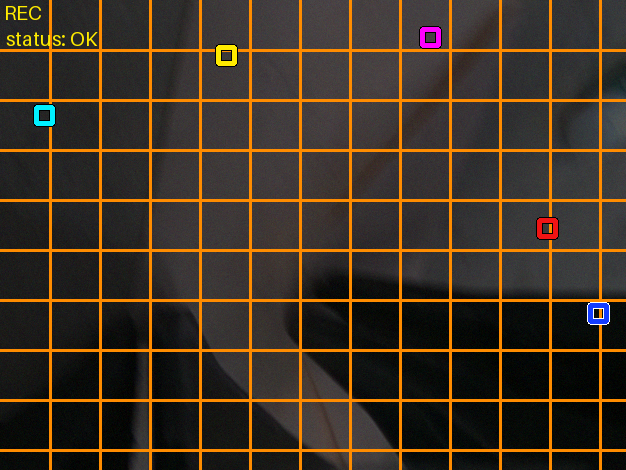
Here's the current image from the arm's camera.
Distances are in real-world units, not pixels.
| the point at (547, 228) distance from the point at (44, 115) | 229 millimeters |
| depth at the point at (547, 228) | 299 millimeters |
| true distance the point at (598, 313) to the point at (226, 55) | 90 millimeters |
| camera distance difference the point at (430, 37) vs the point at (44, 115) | 76 millimeters |
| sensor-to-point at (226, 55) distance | 141 millimeters |
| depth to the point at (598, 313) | 153 millimeters |
